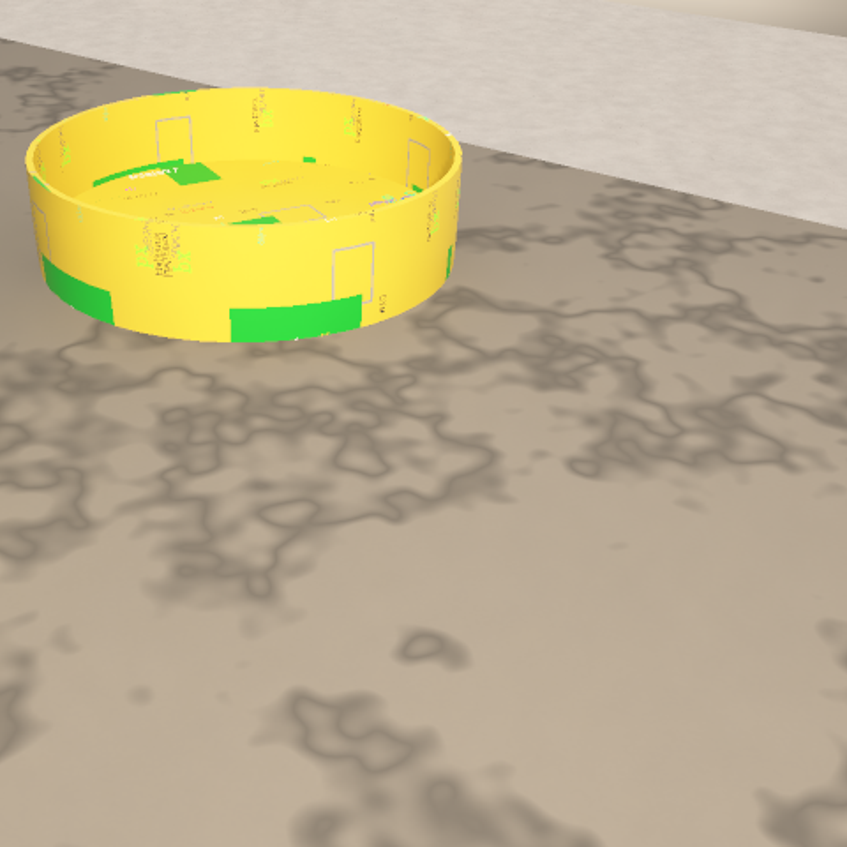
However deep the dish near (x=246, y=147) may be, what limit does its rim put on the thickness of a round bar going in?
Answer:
0.097 m
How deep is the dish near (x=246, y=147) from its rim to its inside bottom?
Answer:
0.019 m
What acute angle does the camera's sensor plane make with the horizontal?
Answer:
60°
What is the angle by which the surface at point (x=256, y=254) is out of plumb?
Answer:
0°
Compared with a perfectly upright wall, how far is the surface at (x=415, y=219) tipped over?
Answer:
0°
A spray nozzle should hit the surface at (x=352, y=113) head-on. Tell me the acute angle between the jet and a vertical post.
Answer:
90°
